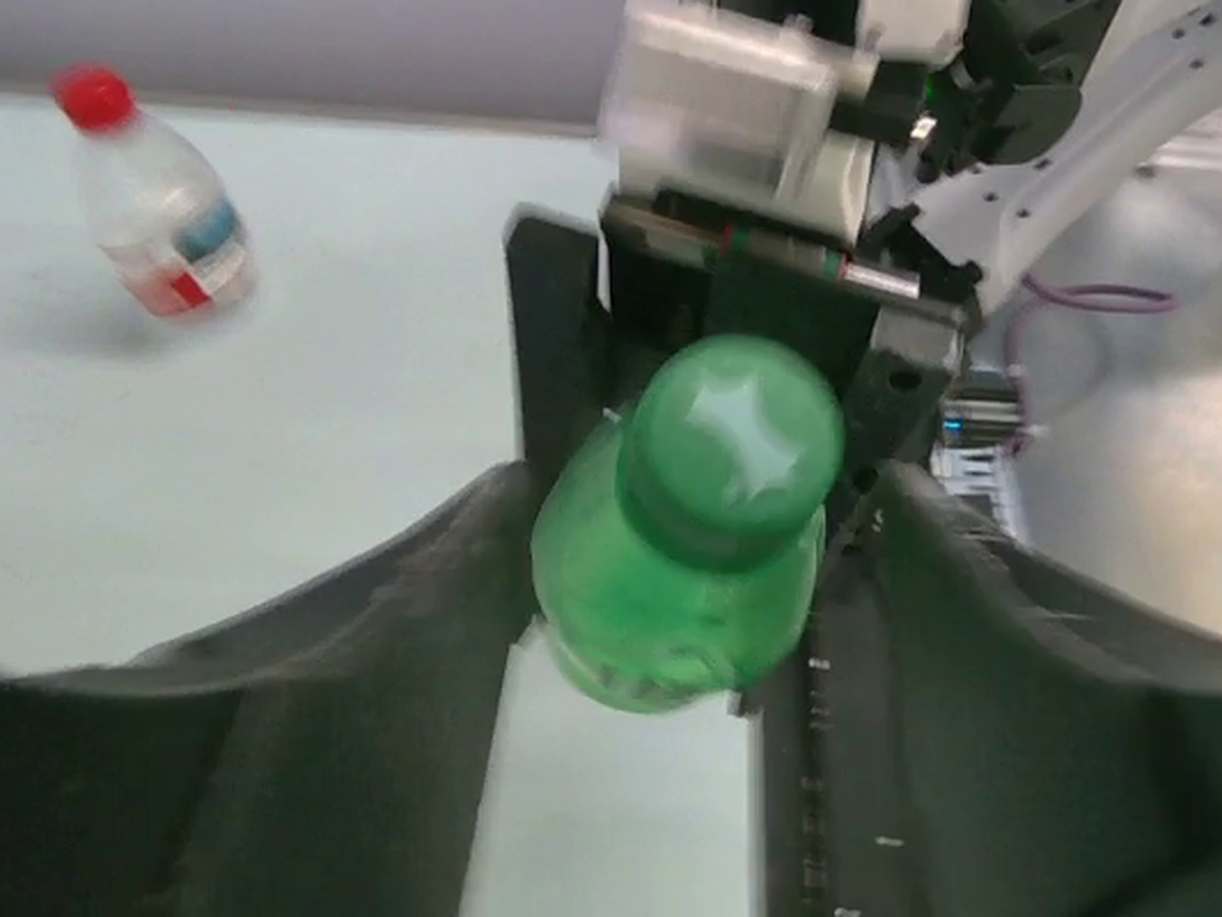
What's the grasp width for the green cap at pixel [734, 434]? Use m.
Roughly 0.029 m.
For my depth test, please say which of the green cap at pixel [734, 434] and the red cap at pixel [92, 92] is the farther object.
The red cap, by depth.
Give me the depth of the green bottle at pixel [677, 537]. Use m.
Around 0.129 m.
